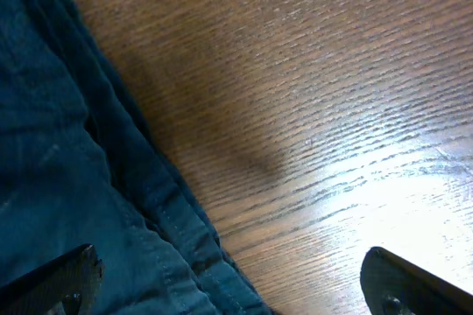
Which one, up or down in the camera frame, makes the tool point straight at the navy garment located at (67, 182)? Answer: Up
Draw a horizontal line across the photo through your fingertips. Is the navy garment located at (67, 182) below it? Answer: No
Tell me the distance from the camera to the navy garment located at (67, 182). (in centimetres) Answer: 11.7cm
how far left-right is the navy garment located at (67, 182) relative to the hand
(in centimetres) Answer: 6.8cm to the left
